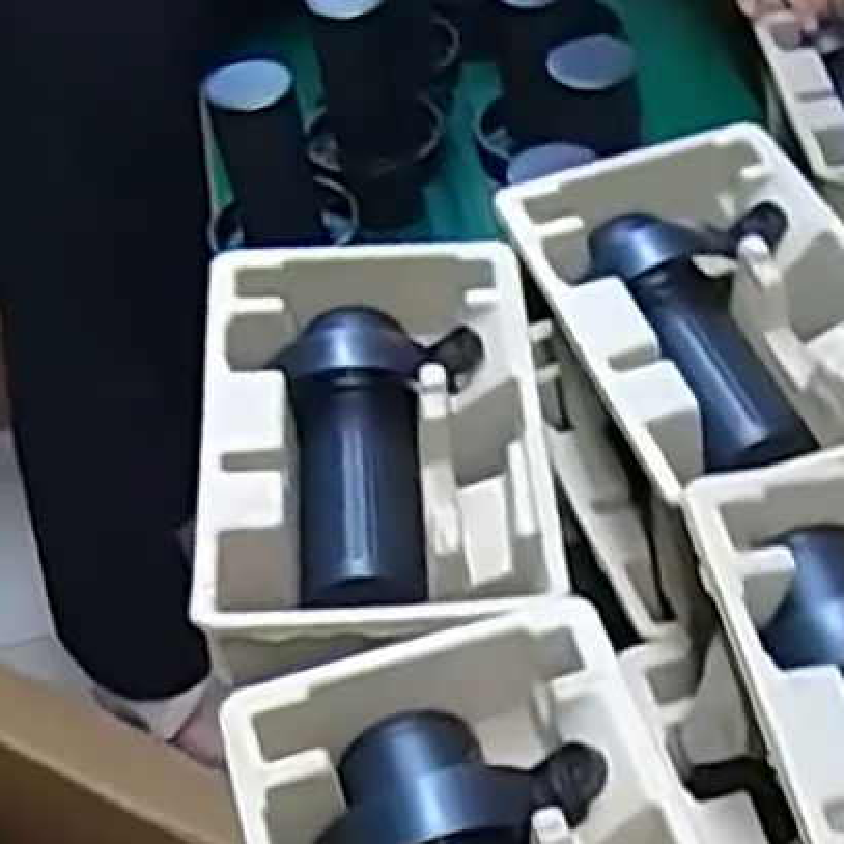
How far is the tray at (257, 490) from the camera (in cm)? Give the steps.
Endpoints: (368, 245), (368, 648)
True size ≈ 17.8 cm
Apparent size = 648 − 245 = 403 px
Focal length ≈ 1430 px
Distance from the camera = focal length × true size ÷ apparent size = 1430 × 17.8 ÷ 403 = 63.2 cm
